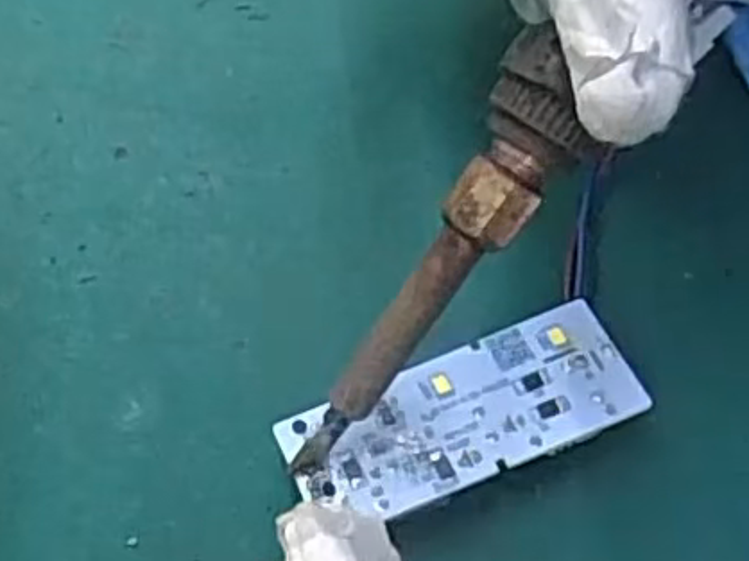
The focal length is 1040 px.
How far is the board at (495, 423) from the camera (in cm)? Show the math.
Edges: (298, 487), (619, 354)
Actual size: about 6.3 cm
Size in the image = sqrt((619 - 298)^2 + (487 - 354)^2) = 347 px
Distance from the camera = focal length * actual size / size in the image = 1040 * 6.3 / 347 = 18.9 cm
